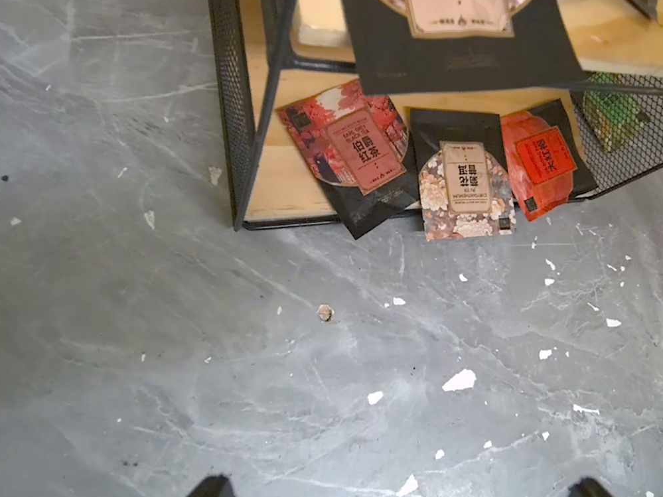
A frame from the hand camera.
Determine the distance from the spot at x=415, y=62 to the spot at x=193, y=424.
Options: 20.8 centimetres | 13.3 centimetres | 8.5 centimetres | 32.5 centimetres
20.8 centimetres

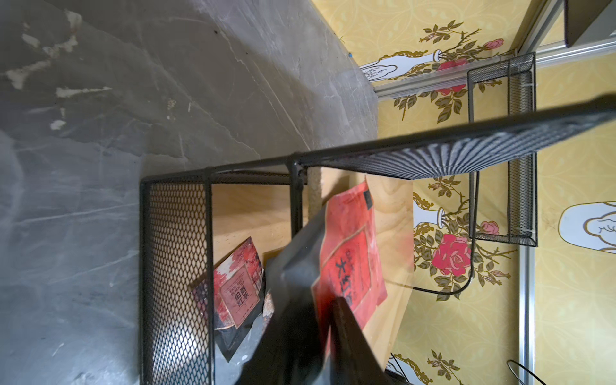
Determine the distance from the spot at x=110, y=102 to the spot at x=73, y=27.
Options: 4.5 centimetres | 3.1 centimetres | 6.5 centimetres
4.5 centimetres

